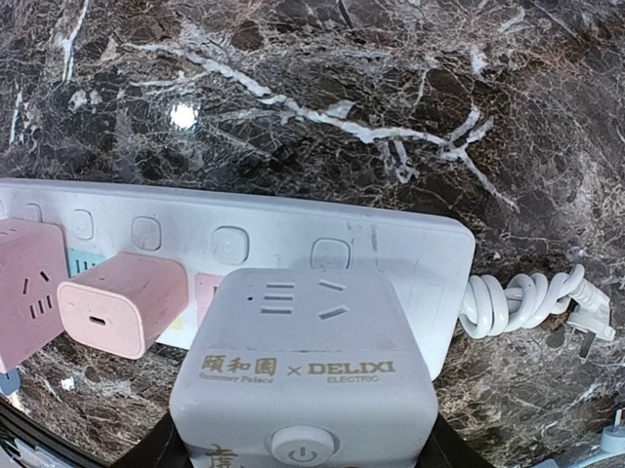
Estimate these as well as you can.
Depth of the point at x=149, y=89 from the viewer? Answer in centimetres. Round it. About 16 centimeters
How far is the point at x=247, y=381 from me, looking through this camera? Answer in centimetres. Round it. About 6 centimeters
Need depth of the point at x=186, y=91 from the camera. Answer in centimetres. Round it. About 15 centimeters
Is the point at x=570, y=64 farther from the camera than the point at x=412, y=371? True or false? True
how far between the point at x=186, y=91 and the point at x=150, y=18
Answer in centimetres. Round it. About 5 centimeters
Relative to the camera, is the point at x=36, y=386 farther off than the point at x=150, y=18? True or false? True
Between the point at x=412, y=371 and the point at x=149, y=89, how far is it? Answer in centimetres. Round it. About 18 centimeters
